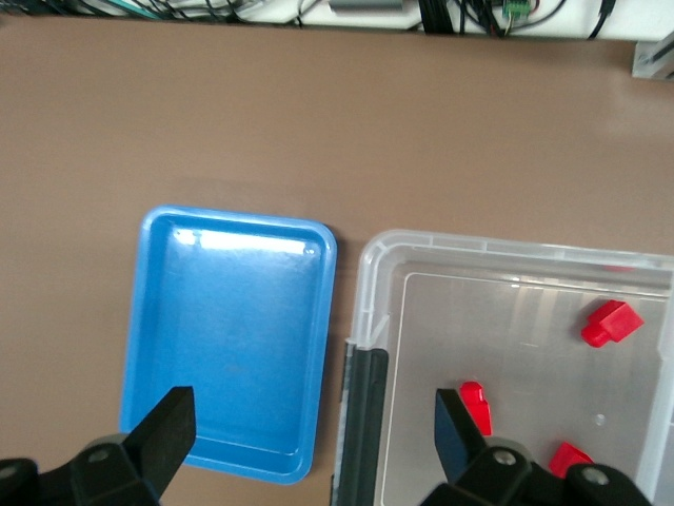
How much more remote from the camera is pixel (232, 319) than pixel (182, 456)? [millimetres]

405

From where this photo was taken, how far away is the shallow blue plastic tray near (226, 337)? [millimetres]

548

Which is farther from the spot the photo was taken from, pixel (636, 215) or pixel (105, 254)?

pixel (105, 254)

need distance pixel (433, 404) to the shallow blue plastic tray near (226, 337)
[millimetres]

282

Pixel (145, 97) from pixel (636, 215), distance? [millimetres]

651

